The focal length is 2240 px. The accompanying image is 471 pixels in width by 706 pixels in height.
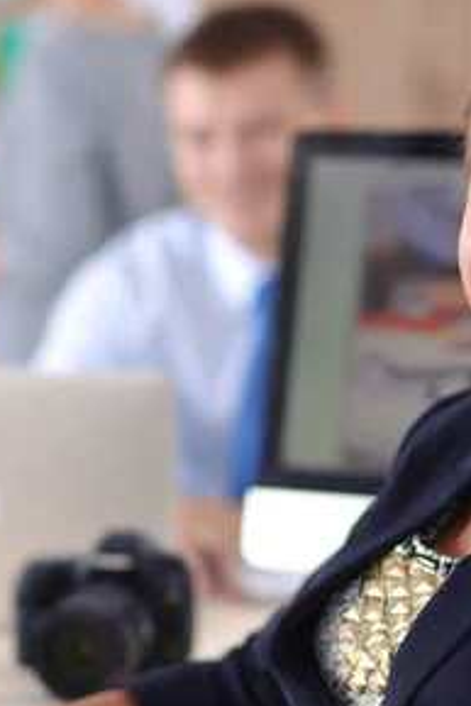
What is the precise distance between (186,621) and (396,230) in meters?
0.49

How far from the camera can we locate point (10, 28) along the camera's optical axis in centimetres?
500

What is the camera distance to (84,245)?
4436mm

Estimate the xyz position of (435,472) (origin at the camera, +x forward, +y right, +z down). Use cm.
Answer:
(160, 14, 9)

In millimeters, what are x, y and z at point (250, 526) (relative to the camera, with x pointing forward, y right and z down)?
(2270, 15, 176)

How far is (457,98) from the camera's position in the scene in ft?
16.8

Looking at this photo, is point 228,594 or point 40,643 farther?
point 228,594

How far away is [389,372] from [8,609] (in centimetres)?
46

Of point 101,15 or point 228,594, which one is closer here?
point 228,594

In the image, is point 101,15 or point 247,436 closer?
point 247,436

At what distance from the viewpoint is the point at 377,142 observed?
2.29 metres

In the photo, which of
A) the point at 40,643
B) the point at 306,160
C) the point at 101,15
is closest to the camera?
the point at 40,643

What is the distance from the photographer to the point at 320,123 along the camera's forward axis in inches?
127

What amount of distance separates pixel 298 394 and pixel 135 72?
228 cm

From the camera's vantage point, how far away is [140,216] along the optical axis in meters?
4.46

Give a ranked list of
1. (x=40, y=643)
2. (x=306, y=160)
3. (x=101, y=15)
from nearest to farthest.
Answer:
(x=40, y=643) → (x=306, y=160) → (x=101, y=15)

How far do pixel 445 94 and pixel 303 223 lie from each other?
113 inches

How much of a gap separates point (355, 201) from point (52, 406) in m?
0.37

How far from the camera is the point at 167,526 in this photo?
2.33 metres

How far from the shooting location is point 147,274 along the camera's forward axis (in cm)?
304

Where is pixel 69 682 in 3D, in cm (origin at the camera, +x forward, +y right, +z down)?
(194, -14, 29)

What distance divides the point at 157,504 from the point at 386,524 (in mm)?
779

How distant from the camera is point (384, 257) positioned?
228 cm
